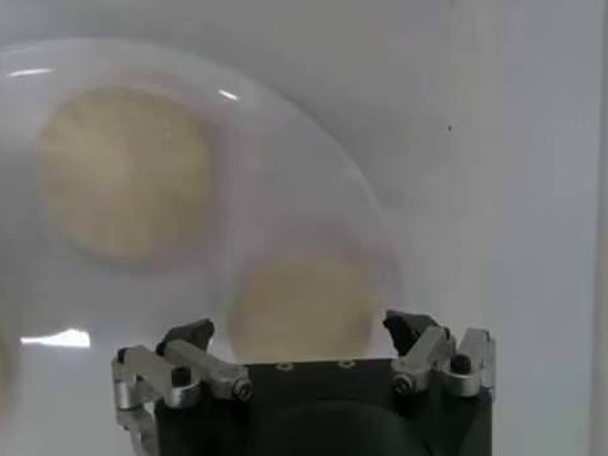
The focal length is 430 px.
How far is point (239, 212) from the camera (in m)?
0.225
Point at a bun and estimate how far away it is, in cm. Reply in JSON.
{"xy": [301, 304], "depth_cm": 23.4}
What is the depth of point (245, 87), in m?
0.223
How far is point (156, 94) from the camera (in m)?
0.209
